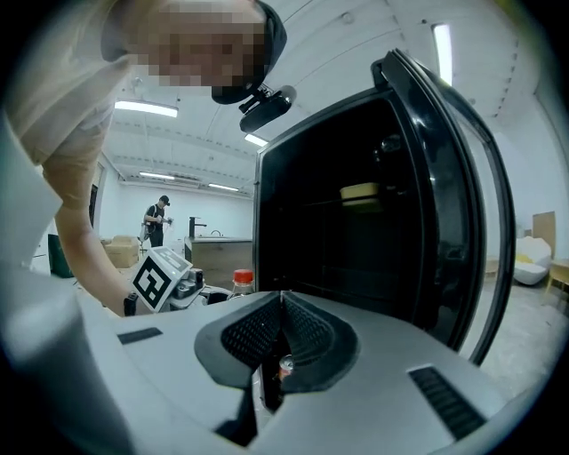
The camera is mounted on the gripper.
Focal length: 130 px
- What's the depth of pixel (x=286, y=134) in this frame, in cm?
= 29.0
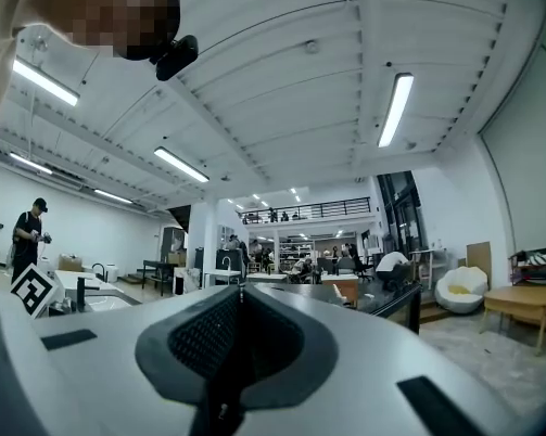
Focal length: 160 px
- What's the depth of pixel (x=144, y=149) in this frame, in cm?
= 227.1
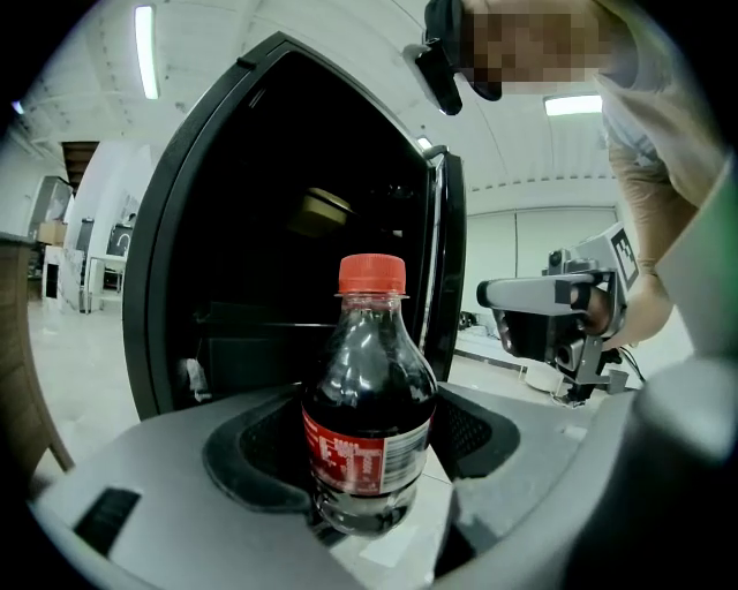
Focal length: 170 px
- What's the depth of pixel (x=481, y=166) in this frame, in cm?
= 208.9
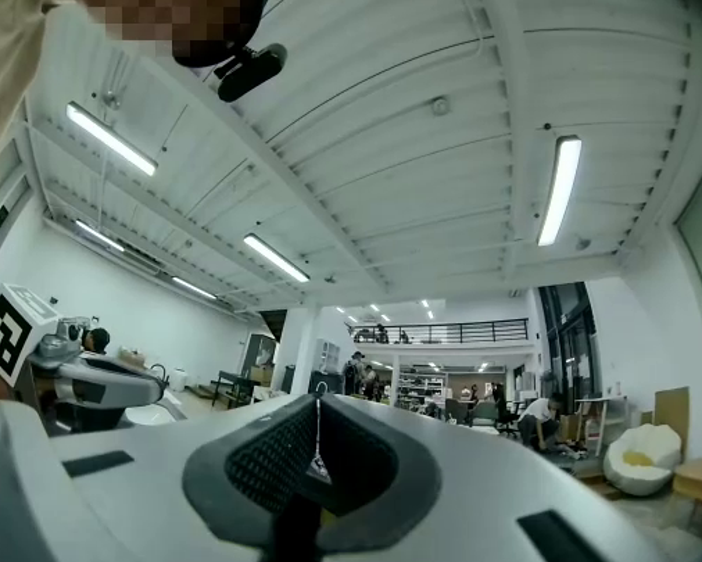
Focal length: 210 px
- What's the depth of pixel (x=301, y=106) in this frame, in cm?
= 134.6
